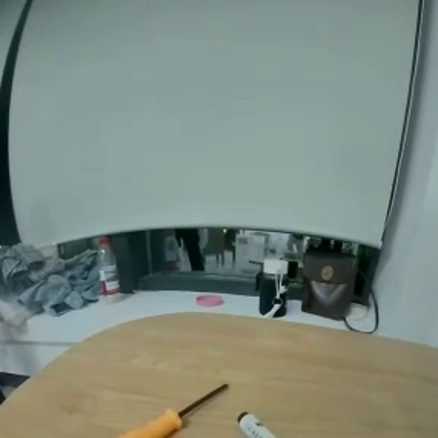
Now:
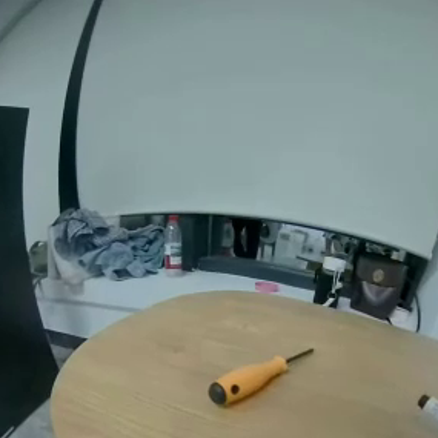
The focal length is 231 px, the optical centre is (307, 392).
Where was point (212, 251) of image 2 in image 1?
[155, 268]
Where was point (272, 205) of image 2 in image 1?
[211, 213]
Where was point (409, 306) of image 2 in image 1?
[366, 301]
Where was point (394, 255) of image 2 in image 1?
[344, 248]
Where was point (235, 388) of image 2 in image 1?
out of view
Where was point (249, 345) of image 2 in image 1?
[153, 390]
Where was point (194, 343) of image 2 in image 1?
[93, 398]
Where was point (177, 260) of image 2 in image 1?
[114, 284]
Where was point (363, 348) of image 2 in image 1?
[298, 369]
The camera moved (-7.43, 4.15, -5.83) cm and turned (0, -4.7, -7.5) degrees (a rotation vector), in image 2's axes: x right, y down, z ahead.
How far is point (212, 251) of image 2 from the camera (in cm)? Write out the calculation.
Match in image 1: (155, 268)
Lens distortion: too large to triangulate
Depth by eye ≈ 94.2 cm
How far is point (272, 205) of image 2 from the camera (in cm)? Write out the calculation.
Match in image 1: (211, 213)
Lens distortion: too large to triangulate
Depth by eye ≈ 62.7 cm
